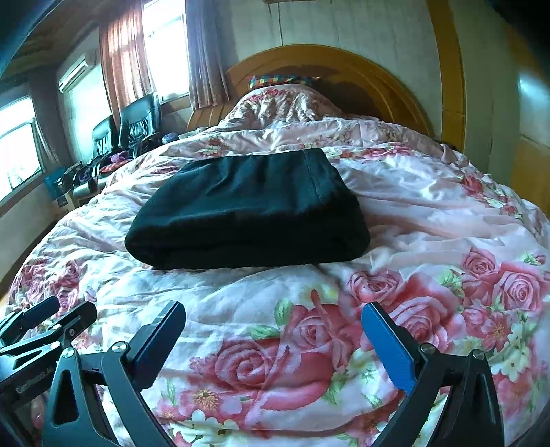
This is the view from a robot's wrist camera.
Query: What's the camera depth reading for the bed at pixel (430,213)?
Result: 10 inches
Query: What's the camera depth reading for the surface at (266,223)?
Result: 8 inches
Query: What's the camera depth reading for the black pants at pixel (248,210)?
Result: 9 inches
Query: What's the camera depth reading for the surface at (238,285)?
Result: 7 inches
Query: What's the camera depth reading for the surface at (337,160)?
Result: 17 inches
